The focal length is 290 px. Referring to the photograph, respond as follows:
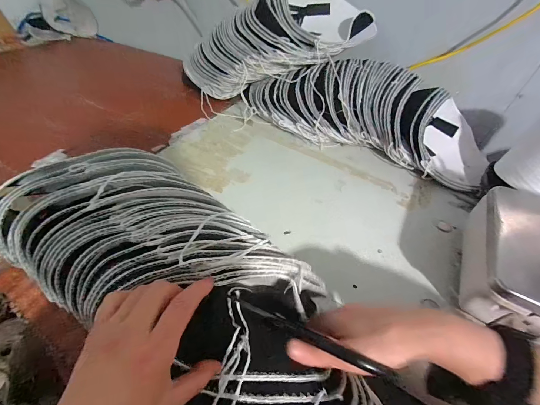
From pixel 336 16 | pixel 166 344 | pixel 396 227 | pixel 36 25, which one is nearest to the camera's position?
pixel 166 344

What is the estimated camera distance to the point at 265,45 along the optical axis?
601mm

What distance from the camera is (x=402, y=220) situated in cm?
54.8

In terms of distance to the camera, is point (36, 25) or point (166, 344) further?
point (36, 25)

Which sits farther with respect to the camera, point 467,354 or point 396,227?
point 396,227

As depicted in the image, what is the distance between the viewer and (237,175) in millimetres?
569

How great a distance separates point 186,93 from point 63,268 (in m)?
0.641

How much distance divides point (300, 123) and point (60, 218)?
49.9 centimetres

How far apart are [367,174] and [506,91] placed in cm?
37.6

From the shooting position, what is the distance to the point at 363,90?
23.66 inches

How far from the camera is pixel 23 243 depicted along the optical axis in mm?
334

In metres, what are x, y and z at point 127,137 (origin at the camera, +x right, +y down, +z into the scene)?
(-0.345, -0.159, 0.675)

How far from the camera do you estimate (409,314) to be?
27.3cm

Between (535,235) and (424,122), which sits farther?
(424,122)

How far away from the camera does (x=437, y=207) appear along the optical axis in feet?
1.897

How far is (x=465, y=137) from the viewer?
0.669 m

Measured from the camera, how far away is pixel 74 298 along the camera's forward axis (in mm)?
313

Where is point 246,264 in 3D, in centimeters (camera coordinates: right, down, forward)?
(-2.3, 6.1, 28.3)

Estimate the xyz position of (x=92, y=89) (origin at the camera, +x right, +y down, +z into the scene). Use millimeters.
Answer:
(-504, -321, 779)

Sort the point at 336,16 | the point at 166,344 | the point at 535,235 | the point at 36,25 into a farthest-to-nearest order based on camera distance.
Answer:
1. the point at 36,25
2. the point at 336,16
3. the point at 535,235
4. the point at 166,344

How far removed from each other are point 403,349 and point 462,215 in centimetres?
40.3

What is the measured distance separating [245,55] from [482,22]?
513 millimetres
